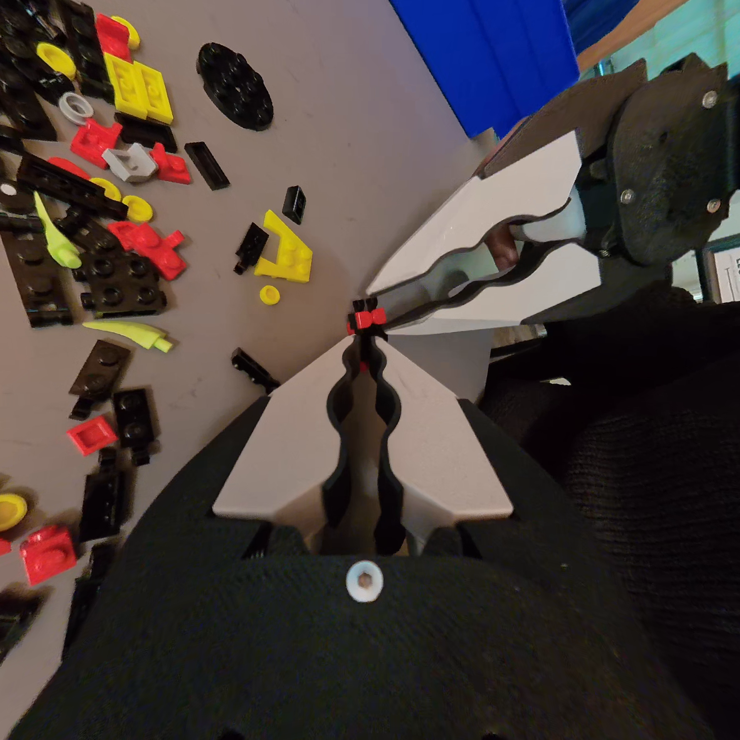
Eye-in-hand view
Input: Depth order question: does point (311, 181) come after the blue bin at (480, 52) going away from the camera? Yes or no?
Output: no
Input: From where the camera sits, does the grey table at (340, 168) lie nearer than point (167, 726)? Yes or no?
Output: no
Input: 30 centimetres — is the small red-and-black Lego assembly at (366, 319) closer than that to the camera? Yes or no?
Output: yes
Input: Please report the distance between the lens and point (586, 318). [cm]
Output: 29.9 centimetres
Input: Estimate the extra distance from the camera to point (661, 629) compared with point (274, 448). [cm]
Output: 6.2 centimetres
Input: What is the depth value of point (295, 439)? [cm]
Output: 8.1 centimetres
